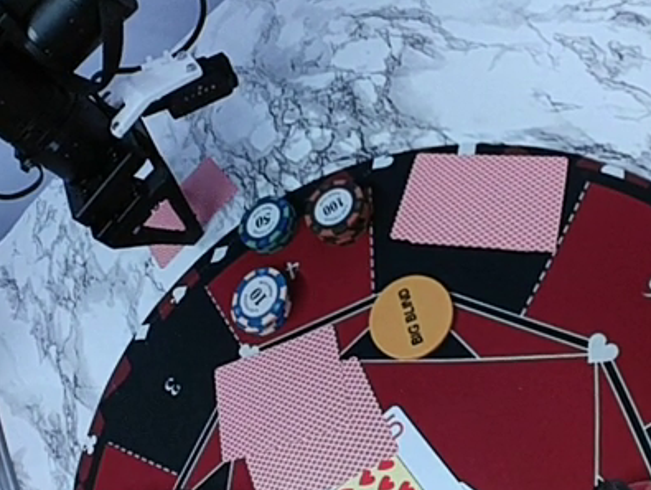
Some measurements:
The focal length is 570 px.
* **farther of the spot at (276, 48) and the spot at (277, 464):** The spot at (276, 48).
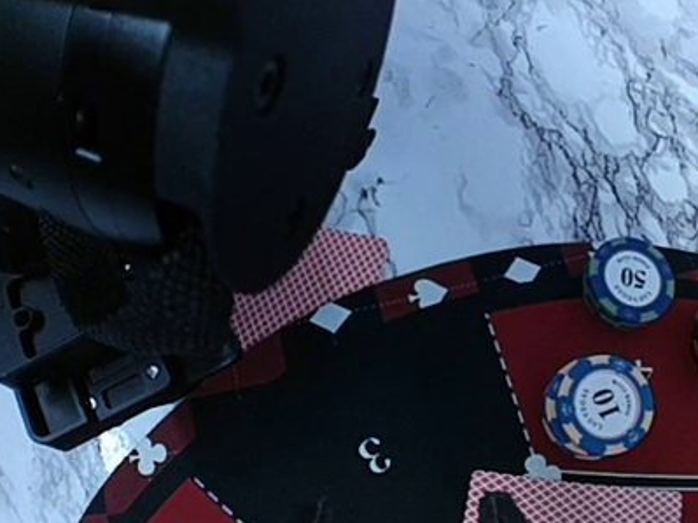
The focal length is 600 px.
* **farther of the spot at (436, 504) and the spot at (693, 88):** The spot at (693, 88).
